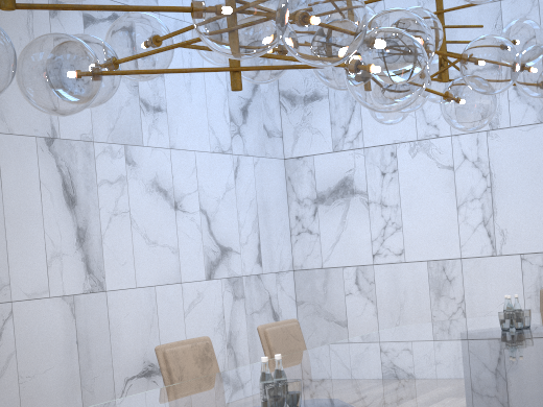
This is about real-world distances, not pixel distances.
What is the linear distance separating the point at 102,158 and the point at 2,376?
2.06m

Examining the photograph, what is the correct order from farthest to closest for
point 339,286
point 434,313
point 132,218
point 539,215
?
point 339,286
point 434,313
point 539,215
point 132,218

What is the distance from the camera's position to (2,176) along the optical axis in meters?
7.05

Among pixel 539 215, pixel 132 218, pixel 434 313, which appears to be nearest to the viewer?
pixel 132 218

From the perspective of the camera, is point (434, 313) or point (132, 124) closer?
point (132, 124)

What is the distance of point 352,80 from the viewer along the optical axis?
305 cm

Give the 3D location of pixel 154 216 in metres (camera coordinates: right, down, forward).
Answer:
(-1.05, 0.12, 8.43)

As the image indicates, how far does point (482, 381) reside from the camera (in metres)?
3.77

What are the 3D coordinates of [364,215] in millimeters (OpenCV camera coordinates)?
(1000, 128, 9863)

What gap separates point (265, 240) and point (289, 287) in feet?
2.21

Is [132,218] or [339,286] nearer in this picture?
[132,218]

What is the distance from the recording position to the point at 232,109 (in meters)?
9.65

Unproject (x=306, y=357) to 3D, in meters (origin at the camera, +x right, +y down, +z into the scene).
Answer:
(0.20, 0.88, 5.26)

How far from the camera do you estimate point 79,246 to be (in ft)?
25.0

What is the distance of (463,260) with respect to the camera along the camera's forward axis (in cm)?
926

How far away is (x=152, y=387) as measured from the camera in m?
8.17

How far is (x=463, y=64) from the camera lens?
433cm

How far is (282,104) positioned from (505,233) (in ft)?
9.68

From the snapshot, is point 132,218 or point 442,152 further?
point 442,152

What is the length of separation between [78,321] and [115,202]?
3.62 feet

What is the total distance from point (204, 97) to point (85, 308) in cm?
266

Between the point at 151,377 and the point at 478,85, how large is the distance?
484 centimetres

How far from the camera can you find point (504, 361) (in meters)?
4.32
